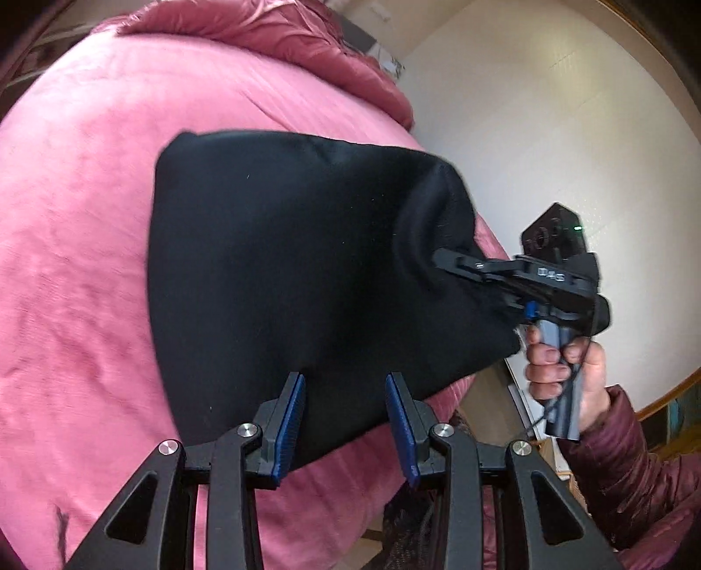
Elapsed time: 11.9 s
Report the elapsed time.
The elapsed time is 11.9 s.
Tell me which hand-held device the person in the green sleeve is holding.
The sleeve is maroon rather than green, and the hand is holding a black gripper device with a grey handle.
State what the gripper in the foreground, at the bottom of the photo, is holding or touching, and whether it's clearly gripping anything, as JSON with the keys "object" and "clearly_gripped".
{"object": "black fabric, which the jaws are over or against", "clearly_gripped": false}
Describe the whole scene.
A piece of black fabric is spread over a pink, bed-like surface, with a bunched-up, shiny dark pink cover at the far end and a pale wall to the right. Black gripper jaws with blue inner pads reach in from the bottom edge. On the right, a hand coming out of a maroon sleeve holds a second gripper device at the edge of the fabric.
From this vantage point, how far off is pixel <566, 237>? Measure in inches.
Around 5.8 in
